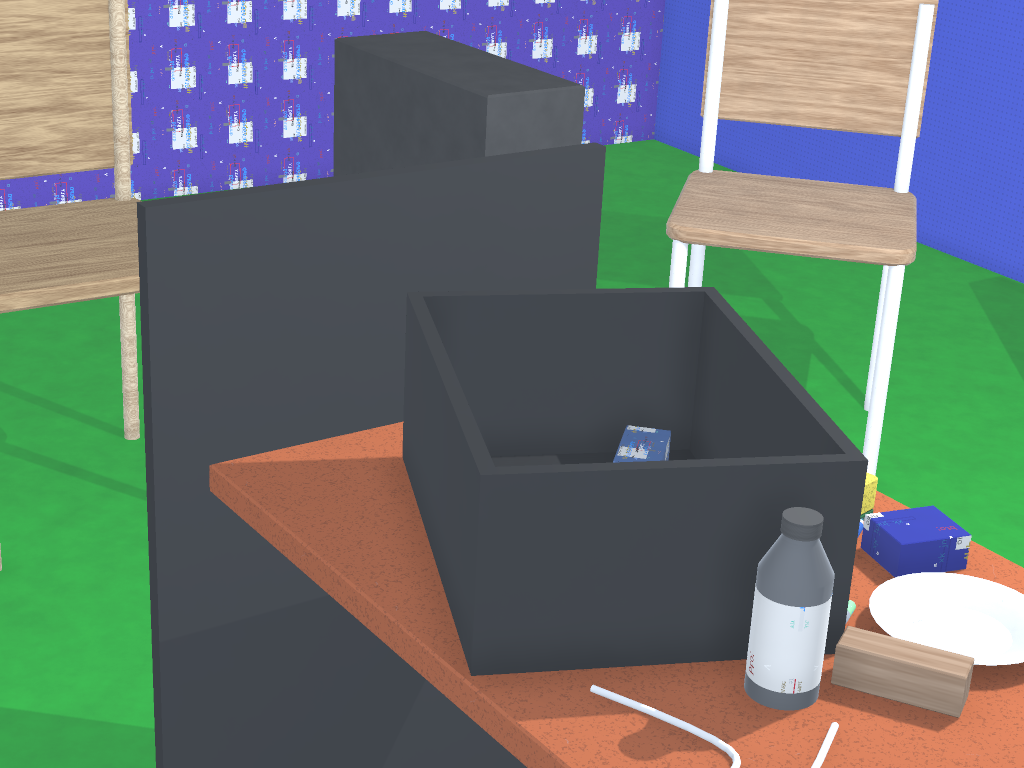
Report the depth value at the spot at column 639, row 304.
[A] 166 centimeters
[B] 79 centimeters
A

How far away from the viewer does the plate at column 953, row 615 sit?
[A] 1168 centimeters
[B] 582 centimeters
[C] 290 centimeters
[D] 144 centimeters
D

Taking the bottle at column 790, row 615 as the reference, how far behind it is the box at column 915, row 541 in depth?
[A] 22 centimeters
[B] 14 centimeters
A

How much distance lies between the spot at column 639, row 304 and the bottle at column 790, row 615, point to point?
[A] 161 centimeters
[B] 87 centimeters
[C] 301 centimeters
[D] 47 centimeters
D

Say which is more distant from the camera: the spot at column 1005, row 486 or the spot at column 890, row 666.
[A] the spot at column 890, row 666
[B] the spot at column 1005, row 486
B

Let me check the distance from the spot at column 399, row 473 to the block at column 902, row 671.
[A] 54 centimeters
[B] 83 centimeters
A

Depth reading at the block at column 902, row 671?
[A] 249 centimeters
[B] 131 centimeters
B

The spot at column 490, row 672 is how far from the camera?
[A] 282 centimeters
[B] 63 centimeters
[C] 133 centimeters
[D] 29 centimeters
C

